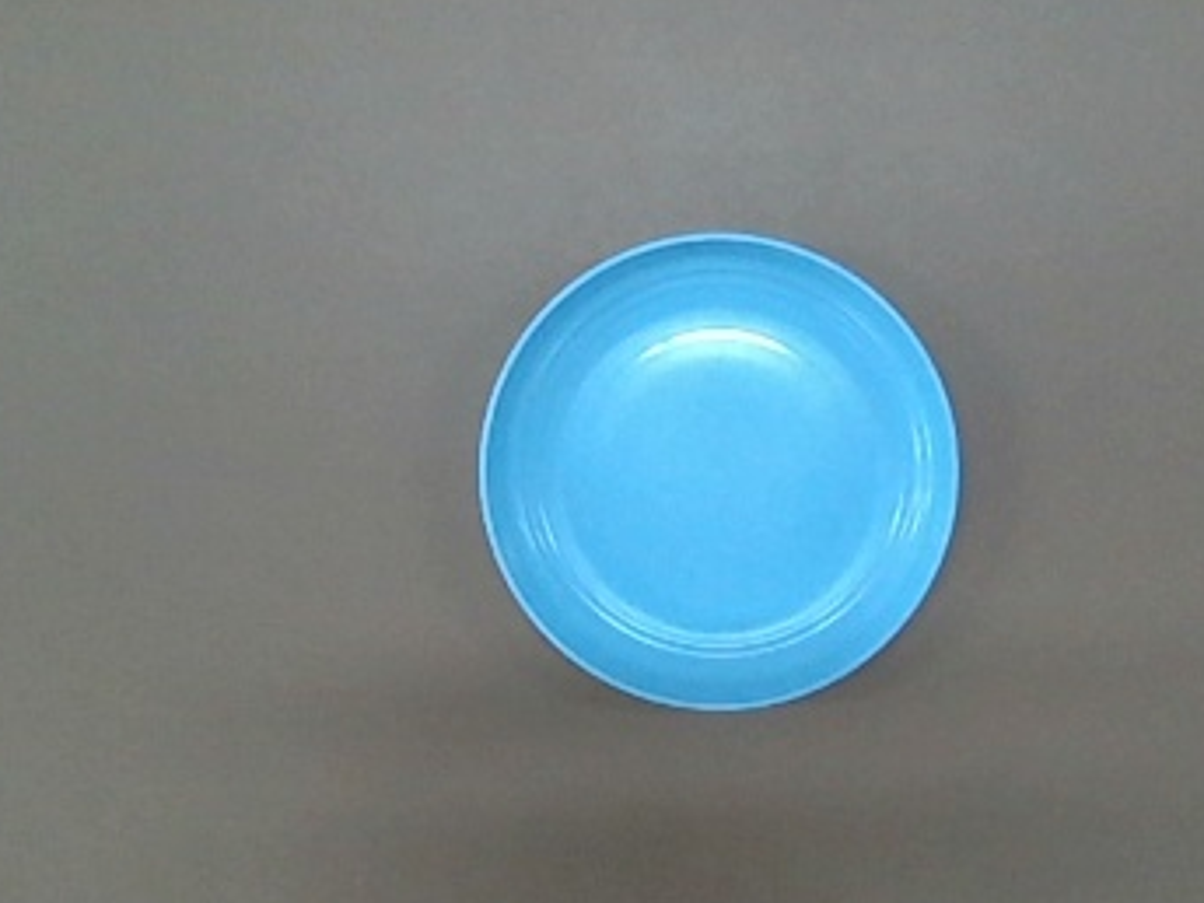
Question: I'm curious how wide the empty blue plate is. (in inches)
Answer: 7.8 in

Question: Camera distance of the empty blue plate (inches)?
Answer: 22.8 in

